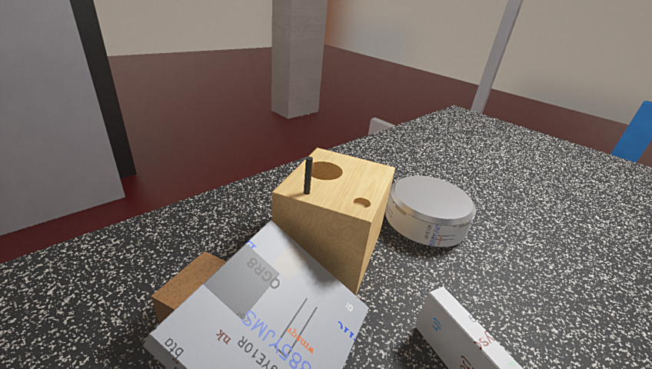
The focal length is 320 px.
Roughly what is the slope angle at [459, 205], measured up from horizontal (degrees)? 0 deg
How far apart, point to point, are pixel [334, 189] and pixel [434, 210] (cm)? 11.4 cm
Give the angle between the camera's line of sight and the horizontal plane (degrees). 32 deg
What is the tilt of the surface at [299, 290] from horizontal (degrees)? 28 deg
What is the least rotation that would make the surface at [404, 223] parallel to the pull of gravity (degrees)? 0 deg
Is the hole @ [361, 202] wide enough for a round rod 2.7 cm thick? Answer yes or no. no
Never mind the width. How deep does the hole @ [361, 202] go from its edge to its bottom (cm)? 0.4 cm
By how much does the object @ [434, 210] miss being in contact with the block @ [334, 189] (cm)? 1.4 cm
